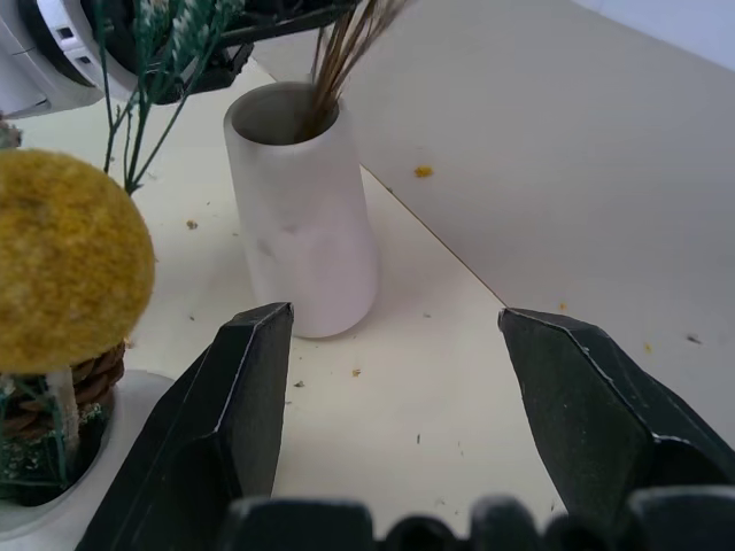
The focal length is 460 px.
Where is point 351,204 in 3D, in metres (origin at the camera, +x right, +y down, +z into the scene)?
(-0.005, -0.036, 0.234)

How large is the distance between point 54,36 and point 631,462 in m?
0.19

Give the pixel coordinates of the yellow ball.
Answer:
(63, 264)

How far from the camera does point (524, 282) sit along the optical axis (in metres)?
0.33

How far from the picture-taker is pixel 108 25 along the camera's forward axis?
0.15 meters

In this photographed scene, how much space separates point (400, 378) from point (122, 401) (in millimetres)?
179

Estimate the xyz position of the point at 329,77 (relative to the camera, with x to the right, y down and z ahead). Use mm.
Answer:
(-15, -89, 203)

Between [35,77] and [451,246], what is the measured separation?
26.8 centimetres

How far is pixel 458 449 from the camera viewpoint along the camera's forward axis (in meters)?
0.26

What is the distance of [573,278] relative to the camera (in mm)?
329

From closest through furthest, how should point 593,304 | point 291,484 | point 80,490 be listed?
point 80,490 < point 291,484 < point 593,304

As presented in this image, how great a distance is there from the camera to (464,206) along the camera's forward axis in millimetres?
375

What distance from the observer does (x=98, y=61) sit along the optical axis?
152 mm

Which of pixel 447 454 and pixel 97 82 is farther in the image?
pixel 447 454

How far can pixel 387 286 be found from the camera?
0.33 m

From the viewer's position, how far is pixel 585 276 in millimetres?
330

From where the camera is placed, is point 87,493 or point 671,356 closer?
point 87,493

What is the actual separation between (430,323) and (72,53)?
9.37 inches
